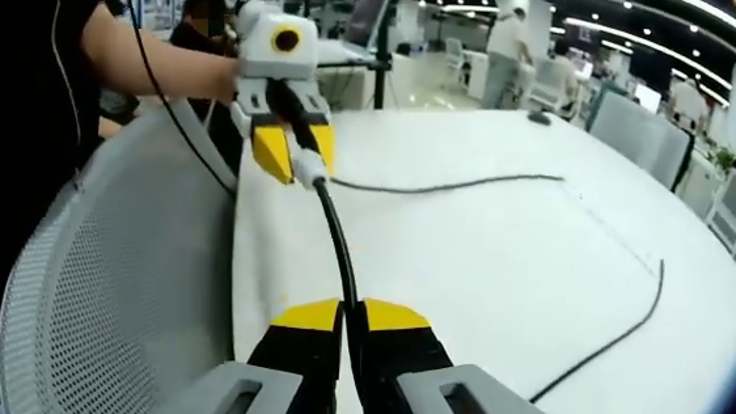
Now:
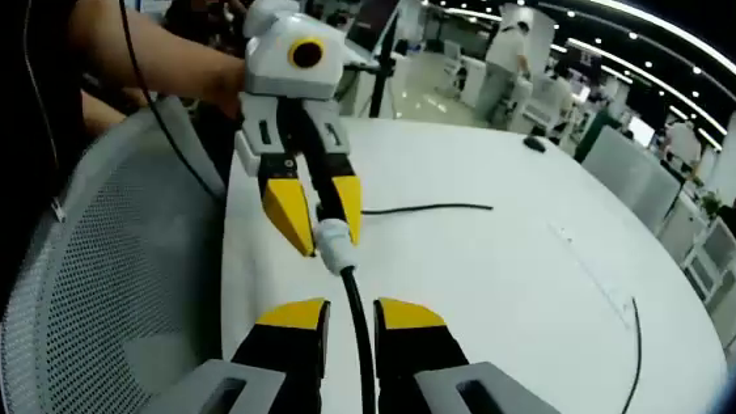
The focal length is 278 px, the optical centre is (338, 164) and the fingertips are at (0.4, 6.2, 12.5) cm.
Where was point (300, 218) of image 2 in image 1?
[281, 152]
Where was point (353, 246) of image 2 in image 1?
[324, 166]
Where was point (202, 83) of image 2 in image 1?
[206, 82]
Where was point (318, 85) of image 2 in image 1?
[298, 66]
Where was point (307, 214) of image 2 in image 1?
[286, 148]
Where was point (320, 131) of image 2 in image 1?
[301, 99]
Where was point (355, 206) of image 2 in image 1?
[328, 144]
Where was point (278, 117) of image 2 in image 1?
[267, 93]
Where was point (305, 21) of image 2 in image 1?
[285, 16]
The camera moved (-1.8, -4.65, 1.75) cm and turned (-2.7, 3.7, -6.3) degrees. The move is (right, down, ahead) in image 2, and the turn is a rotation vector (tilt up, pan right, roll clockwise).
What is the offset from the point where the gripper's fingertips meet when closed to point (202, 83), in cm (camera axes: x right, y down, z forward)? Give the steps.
In image 1: (206, 82)
Lens distortion: too large to triangulate
Depth by eye ≈ 27.3 cm
Right of the camera ≈ -15.1 cm
Down from the camera ≈ -9.1 cm
Offset = (right, down, depth) − fingertips = (-15.1, -9.1, 27.3) − (0.4, 6.2, 12.5) = (-15.5, -15.3, 14.8) cm
Is that point where the fingertips would close? no
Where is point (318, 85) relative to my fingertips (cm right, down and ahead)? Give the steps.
In image 1: (298, 66)
Lens distortion: too large to triangulate
Depth by eye ≈ 22.5 cm
Right of the camera ≈ -1.6 cm
Down from the camera ≈ -6.6 cm
Offset = (right, down, depth) − fingertips = (-1.6, -6.6, 22.5) − (0.4, 6.2, 12.5) = (-2.0, -12.8, 10.0) cm
Is that point where the fingertips would close? no
